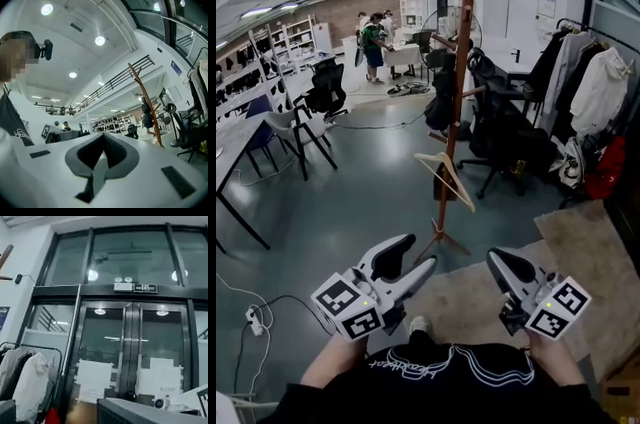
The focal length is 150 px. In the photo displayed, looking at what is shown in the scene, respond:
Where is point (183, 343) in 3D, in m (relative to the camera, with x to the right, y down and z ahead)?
(1.038, 0.288, 2.006)

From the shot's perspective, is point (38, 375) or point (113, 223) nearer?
point (38, 375)

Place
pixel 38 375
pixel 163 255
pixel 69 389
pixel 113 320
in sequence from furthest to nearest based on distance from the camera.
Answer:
pixel 163 255 → pixel 113 320 → pixel 69 389 → pixel 38 375

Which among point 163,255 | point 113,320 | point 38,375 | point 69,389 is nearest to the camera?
point 38,375

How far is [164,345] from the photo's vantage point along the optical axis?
2.02 m

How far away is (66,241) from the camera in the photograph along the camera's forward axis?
3353mm

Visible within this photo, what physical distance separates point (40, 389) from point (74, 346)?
749 mm

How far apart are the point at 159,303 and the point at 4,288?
259.4cm

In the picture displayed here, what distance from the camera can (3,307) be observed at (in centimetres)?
214.6

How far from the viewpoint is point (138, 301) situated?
230.9 centimetres

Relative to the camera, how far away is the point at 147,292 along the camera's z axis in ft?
7.46

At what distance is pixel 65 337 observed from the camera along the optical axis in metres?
2.21

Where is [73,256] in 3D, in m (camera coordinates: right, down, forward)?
(-0.588, -1.359, 3.083)

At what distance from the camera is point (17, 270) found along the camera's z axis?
8.274 feet

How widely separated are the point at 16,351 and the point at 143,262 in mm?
2570

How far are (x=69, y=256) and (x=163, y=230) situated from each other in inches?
82.96

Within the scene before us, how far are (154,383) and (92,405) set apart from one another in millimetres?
793

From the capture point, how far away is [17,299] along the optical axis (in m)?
2.19

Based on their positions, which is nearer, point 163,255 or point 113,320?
point 113,320

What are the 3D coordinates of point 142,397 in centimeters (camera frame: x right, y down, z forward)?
(49.2, 89.7, 175.7)

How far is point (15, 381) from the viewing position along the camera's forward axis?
4.430 feet

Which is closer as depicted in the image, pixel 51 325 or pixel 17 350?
pixel 17 350

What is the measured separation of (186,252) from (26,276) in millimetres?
2960
